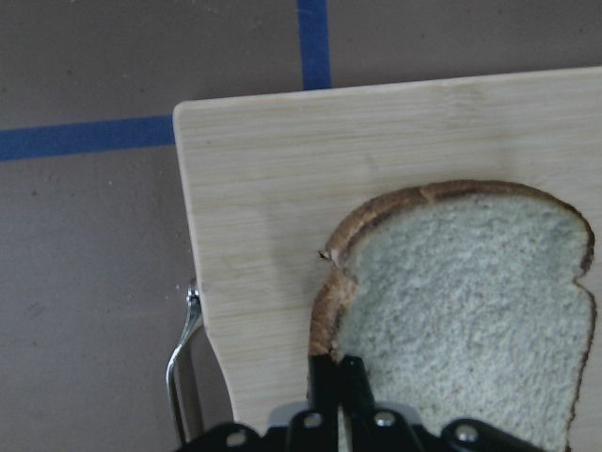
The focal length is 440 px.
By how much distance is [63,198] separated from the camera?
0.496 ft

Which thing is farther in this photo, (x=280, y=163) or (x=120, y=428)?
(x=120, y=428)

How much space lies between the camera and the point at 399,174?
151 millimetres

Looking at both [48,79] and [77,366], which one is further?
[77,366]

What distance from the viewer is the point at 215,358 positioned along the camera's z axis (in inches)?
6.86

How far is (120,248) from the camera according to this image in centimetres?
15.8

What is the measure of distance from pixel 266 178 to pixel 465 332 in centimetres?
8.9

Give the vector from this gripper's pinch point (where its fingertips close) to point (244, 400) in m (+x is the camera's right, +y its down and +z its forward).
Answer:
(-0.034, 0.008, 0.005)

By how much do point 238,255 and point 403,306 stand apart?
0.196 ft

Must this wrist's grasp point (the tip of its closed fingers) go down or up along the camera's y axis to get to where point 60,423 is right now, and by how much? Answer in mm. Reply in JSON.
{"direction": "down", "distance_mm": 21}

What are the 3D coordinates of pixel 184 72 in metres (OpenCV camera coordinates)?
(-0.039, -0.051, 0.146)

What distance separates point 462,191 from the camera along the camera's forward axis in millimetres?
148

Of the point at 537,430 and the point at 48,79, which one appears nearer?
the point at 48,79

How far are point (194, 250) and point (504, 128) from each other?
11.5cm

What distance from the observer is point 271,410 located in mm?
167

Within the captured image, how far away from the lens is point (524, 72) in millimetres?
151

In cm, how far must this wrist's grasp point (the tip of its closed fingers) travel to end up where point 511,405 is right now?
6.6

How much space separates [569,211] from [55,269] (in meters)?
0.18

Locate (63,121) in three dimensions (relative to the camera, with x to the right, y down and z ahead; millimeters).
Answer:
(-79, -35, 145)

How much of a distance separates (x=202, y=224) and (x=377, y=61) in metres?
0.08

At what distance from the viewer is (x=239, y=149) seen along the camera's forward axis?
0.14m

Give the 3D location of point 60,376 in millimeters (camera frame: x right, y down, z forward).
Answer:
(-93, 58, 168)

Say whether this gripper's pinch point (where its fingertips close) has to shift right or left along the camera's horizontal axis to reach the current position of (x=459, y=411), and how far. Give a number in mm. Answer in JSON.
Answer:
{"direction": "right", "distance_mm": 46}

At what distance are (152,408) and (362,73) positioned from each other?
153mm

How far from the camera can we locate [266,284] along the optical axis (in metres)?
0.15
